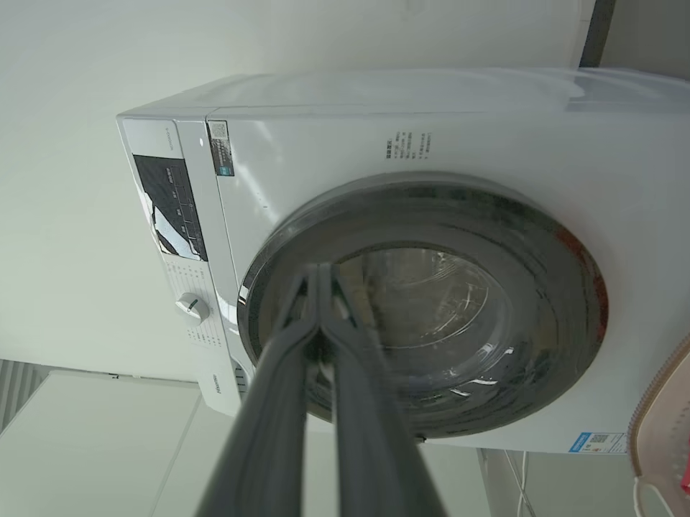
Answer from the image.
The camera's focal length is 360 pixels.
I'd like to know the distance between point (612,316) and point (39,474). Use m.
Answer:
roughly 1.858 m
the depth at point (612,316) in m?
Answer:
roughly 0.497 m
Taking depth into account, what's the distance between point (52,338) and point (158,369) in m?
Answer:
roughly 0.511 m
